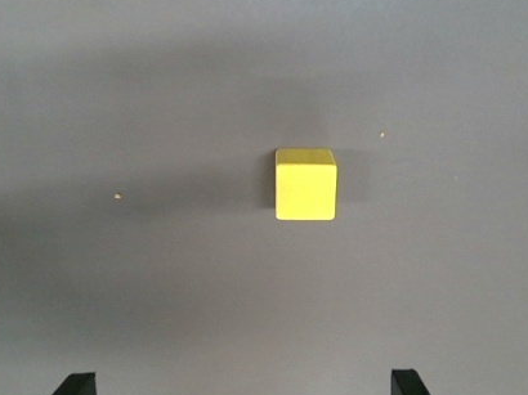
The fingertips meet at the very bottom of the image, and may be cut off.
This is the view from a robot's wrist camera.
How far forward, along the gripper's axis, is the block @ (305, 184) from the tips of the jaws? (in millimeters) 254 millimeters.
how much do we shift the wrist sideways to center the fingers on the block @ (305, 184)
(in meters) 0.036 meters to the right.
